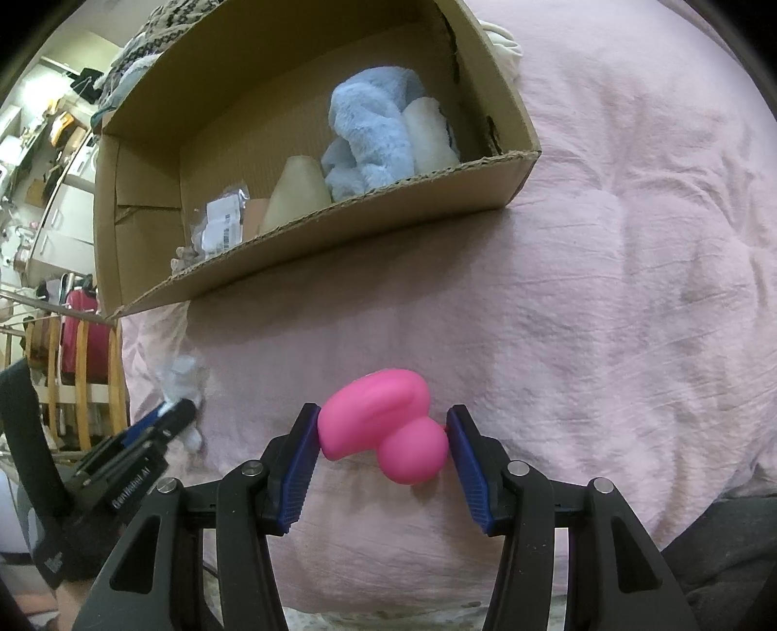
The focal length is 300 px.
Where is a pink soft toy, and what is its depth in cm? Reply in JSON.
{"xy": [381, 412], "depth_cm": 9.9}
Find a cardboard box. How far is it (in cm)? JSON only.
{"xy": [236, 99], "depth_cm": 18.3}
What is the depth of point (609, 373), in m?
0.10
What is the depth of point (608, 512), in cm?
5.2
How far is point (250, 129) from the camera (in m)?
0.19
